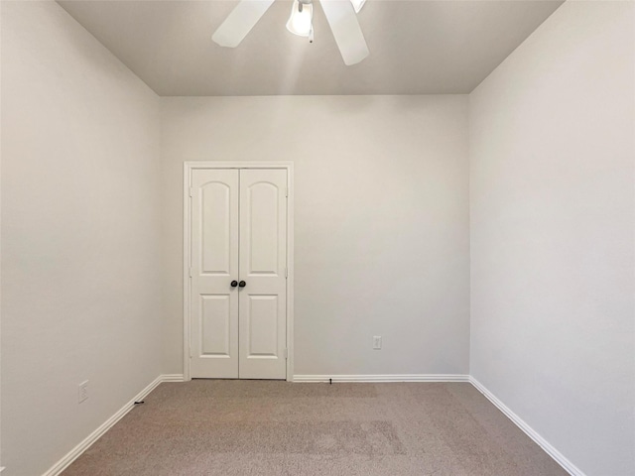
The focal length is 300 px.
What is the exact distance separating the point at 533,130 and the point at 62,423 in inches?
139

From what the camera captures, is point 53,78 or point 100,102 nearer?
point 53,78

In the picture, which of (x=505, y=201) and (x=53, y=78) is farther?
(x=505, y=201)

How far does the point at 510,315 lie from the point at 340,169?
1.87 metres

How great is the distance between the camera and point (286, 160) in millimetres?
2852

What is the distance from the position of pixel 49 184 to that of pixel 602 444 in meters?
3.32

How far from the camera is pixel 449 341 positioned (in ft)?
9.30

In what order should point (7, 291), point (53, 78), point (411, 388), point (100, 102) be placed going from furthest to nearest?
1. point (411, 388)
2. point (100, 102)
3. point (53, 78)
4. point (7, 291)

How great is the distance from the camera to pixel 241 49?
215 centimetres

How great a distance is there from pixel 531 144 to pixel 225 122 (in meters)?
2.54

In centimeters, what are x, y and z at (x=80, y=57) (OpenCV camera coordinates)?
(-154, -118, 193)

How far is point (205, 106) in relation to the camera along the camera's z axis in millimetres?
2859

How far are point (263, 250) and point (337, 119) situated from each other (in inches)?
57.2

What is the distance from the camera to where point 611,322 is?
149 centimetres

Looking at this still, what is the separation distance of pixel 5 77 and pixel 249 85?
162cm

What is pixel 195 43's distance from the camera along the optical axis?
208 cm

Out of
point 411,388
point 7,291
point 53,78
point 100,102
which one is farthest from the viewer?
point 411,388

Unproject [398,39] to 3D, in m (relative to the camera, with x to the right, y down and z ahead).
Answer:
(0.55, -1.35, 2.01)

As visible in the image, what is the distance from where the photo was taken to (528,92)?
206cm

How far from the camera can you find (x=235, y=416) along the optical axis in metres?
2.25

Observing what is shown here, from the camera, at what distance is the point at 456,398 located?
99.2 inches

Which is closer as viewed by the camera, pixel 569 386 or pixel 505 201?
pixel 569 386

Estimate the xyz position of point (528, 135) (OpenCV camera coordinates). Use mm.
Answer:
(1472, -717, 2064)
